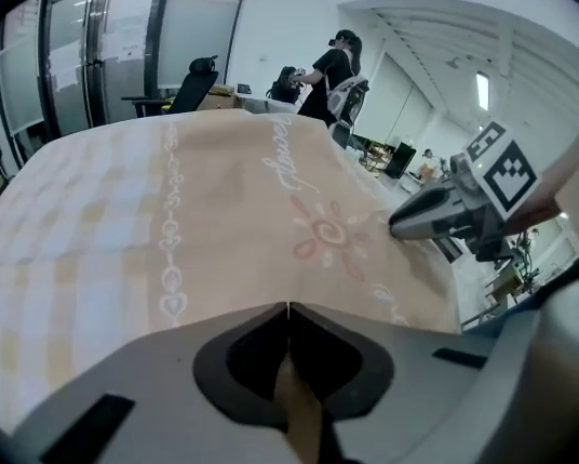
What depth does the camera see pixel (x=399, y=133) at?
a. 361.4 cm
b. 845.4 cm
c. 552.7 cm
a

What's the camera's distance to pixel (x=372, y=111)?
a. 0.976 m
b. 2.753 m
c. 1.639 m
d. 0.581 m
b

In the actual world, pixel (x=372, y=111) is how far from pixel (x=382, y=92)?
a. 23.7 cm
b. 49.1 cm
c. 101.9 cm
b

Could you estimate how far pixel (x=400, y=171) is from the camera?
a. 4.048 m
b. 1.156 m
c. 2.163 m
a

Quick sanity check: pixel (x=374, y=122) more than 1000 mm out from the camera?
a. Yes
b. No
a

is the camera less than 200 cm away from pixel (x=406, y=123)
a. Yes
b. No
b

